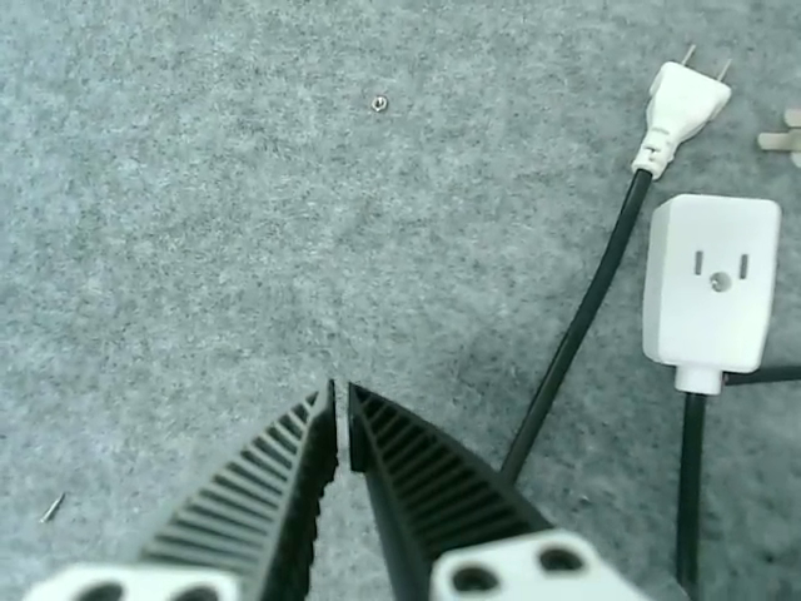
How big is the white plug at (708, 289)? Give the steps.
Physical size ≈ 5.5 cm
Opposite edges: (700, 392), (717, 197)
Size in pixels = √((717 − 700)² + (392 − 197)²) = 196 px
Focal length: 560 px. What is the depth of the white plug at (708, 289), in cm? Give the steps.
Depth = focal length × physical size ÷ size in pixels = 560 × 5.5 ÷ 196 = 15.7 cm
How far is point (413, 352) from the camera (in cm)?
18.3
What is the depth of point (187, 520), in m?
0.084
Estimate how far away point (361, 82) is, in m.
0.206
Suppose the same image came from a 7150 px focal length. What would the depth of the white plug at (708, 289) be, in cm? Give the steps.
Depth = focal length × physical size ÷ size in pixels = 7150 × 5.5 ÷ 196 = 200.6 cm
